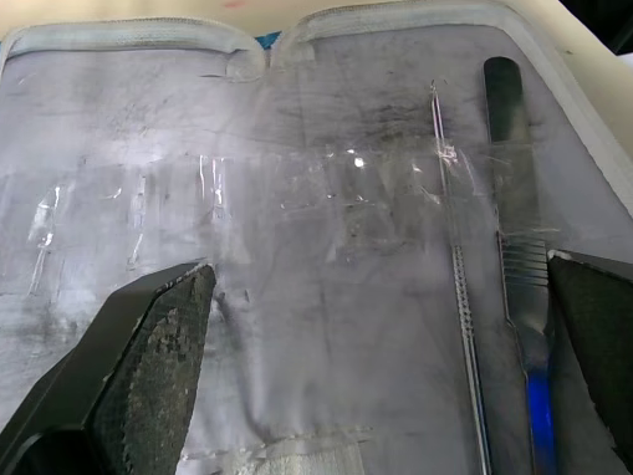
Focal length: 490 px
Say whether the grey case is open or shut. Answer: Open
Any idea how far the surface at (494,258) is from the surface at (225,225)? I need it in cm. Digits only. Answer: 6.3
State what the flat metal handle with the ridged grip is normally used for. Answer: Holding a scalpel blade for cutting
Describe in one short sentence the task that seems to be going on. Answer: The gripper seems to be picking up or putting away a tool in a grey instrument case.
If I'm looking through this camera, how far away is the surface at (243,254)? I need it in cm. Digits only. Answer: 11.4
